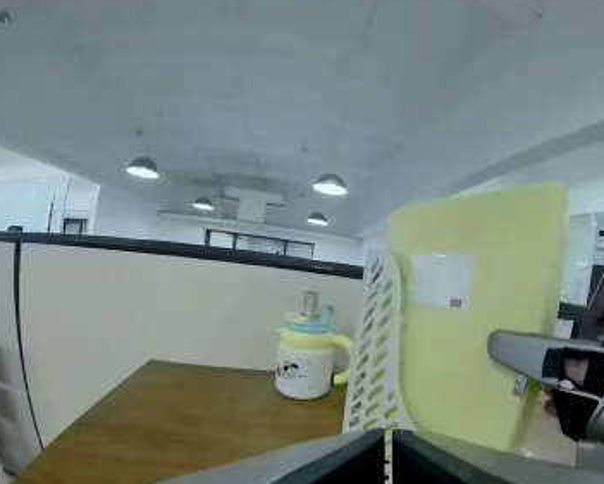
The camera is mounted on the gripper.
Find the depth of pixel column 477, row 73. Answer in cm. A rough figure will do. 232
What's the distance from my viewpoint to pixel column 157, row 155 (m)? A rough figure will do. 5.21
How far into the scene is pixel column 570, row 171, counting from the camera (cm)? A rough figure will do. 231
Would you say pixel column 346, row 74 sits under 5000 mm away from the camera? yes
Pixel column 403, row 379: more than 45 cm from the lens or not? no
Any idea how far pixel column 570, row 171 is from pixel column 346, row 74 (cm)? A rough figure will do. 314
